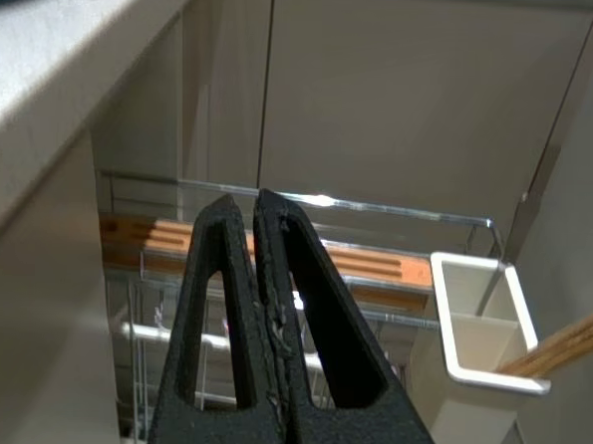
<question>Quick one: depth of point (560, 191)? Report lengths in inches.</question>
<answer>The depth is 26.6 in.</answer>
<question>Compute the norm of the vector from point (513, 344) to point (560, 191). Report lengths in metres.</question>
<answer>I'd say 0.172 m.</answer>
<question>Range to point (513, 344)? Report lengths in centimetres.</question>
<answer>59.5 cm.</answer>
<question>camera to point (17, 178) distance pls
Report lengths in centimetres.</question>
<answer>Its depth is about 25.2 cm.</answer>
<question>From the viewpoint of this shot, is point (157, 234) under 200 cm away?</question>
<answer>yes</answer>
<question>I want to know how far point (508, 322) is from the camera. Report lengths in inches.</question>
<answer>Looks like 23.8 in.</answer>
